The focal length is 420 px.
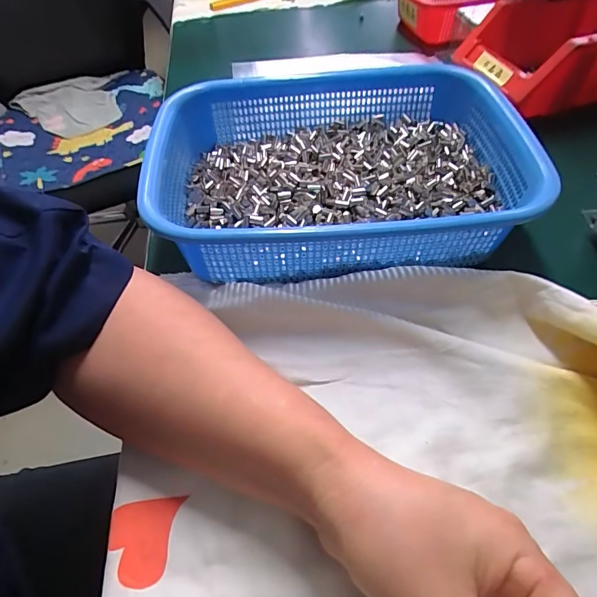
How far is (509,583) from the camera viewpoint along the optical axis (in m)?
0.16

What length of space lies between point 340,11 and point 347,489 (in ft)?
2.57

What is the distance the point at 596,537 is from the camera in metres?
0.22

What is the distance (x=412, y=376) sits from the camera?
274mm

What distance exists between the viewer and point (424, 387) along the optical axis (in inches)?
10.61

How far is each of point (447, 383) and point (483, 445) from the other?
1.61 inches

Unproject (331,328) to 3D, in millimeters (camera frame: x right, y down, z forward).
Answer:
(23, 21, 292)

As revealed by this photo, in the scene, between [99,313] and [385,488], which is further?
[99,313]

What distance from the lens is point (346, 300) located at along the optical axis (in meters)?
0.29

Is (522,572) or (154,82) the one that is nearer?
(522,572)

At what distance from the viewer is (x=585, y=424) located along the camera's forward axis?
0.805 feet

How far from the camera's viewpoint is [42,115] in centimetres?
108.5

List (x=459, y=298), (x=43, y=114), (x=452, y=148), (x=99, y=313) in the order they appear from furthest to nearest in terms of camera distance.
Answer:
(x=43, y=114) → (x=452, y=148) → (x=459, y=298) → (x=99, y=313)

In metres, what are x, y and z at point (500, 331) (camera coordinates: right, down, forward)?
(0.136, 0.022, 0.281)

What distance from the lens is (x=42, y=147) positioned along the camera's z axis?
105.1 cm

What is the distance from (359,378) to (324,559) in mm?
106

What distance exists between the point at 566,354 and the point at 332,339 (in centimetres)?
14.9

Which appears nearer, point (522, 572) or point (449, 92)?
point (522, 572)

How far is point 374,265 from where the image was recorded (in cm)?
30.4

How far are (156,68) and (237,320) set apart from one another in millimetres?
1194

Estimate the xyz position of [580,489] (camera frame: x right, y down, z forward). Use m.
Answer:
(0.156, 0.106, 0.230)

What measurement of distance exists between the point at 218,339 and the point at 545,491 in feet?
0.66

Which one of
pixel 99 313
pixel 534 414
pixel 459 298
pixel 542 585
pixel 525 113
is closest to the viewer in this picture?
pixel 542 585
